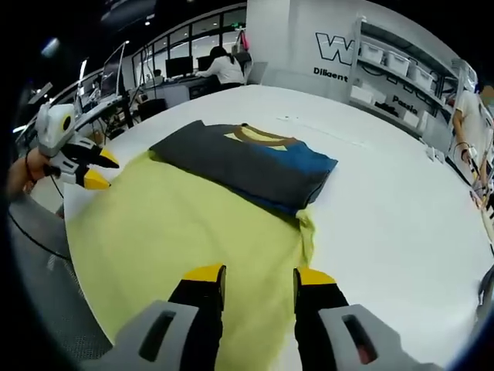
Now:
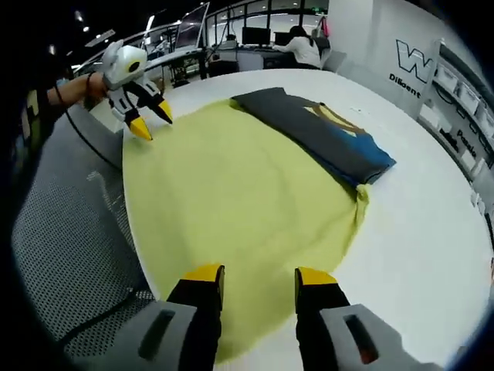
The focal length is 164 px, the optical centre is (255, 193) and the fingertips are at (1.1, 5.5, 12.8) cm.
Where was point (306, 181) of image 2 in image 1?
[236, 228]
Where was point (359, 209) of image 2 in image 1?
[305, 240]
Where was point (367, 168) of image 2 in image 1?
[304, 183]
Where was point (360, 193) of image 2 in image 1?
[302, 221]
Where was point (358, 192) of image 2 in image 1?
[299, 219]
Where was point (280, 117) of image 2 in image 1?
[198, 157]
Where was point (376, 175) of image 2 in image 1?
[317, 189]
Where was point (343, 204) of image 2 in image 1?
[286, 239]
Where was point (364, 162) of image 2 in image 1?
[300, 178]
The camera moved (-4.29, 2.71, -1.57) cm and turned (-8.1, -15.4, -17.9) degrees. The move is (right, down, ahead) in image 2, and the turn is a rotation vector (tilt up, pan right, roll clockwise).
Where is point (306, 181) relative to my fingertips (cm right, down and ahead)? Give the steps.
In image 1: (236, 228)
Lens distortion: too large to triangulate
Estimated depth ~ 19.4 cm
Right of the camera ~ 6.2 cm
Down from the camera ~ -1.5 cm
From the fingertips = (right, down, depth) - fingertips = (6.2, -1.5, 19.4) - (1.1, 5.5, 12.8) = (5.1, -7.0, 6.6) cm
Between the fingers? no
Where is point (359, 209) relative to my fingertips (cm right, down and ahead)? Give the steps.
In image 1: (305, 240)
Lens distortion: large, but it has little effect on this depth
Corrected for the turn = (305, 240) rotated by (8.1, 15.4, 17.9) degrees = (339, 241)
Disparity in y = 241 - 209 = 32 px
Pixels from centre = 241 - 193 = 48 px
Depth = (focal length * move down - pixels from centre * move ahead) / disparity = (164 * 2.71 - 48 * (-1.57)) / 32 = (444.44 - (-75.36)) / 32 = 519.8 / 32 = 16.2 cm
Right of the camera ~ 12.0 cm
Down from the camera ~ 1.9 cm
From the fingertips = (right, down, depth) - fingertips = (12.0, 1.9, 16.2) - (1.1, 5.5, 12.8) = (10.9, -3.6, 3.4) cm
Between the fingers? no
